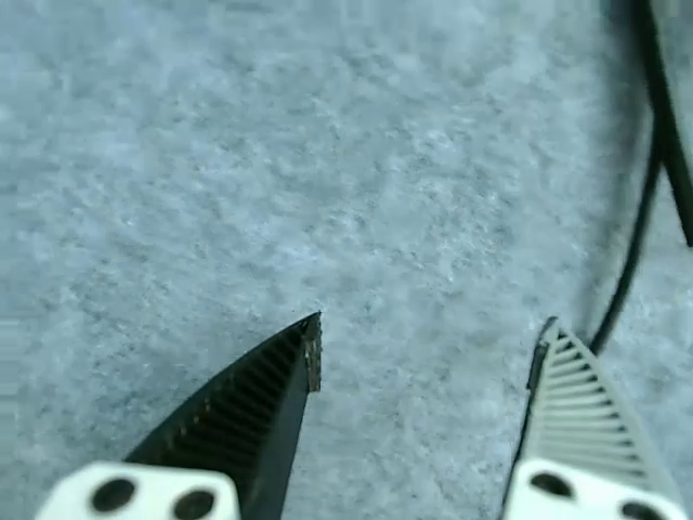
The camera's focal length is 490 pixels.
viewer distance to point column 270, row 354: 4 in
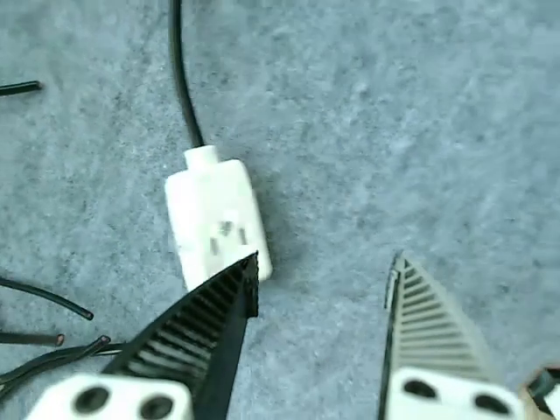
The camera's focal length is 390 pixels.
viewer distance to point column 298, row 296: 7 in
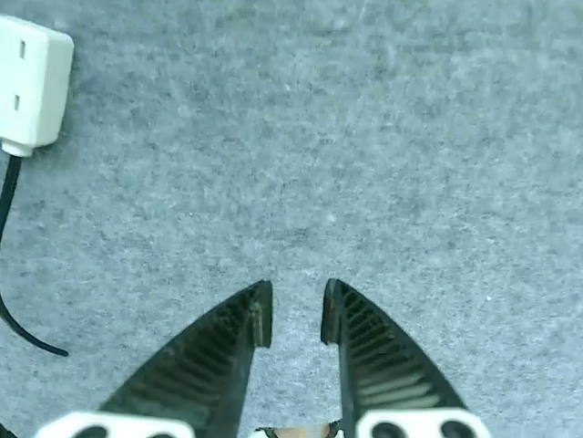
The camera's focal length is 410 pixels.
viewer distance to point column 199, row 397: 3 in
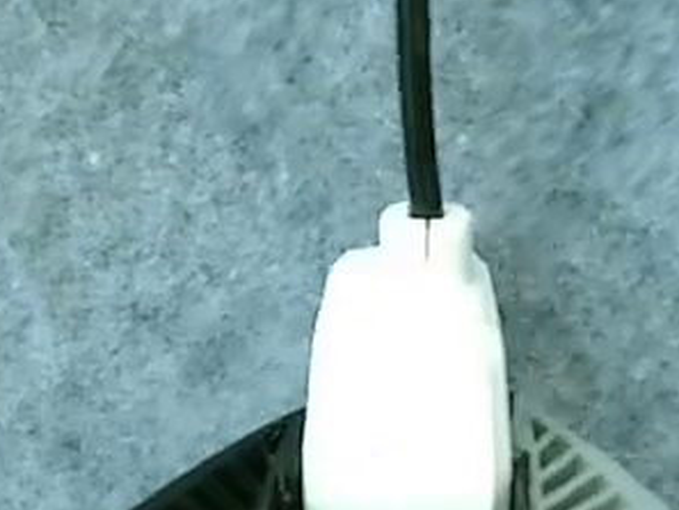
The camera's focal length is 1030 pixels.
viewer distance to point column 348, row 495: 4 in
